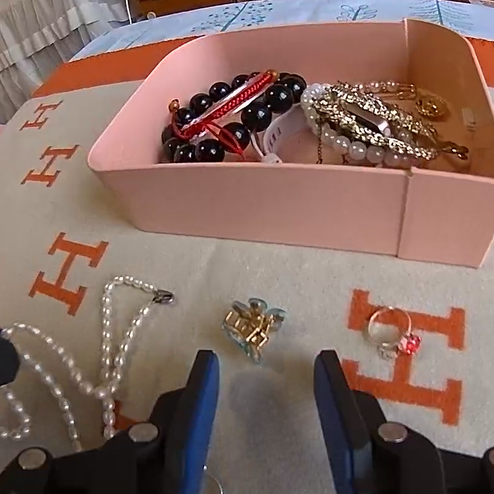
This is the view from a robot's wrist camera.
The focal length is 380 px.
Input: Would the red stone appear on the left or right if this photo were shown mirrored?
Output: left
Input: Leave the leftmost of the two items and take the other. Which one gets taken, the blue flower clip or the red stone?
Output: the red stone
